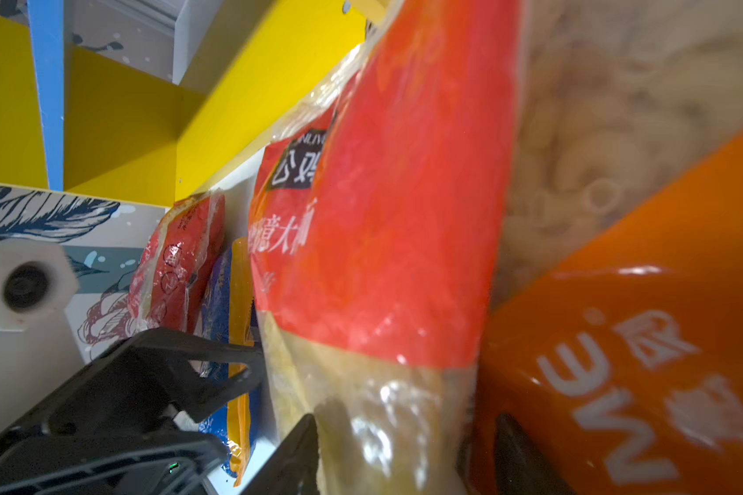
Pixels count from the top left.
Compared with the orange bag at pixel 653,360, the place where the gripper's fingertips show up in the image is lower.
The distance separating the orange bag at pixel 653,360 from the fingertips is 7 cm.
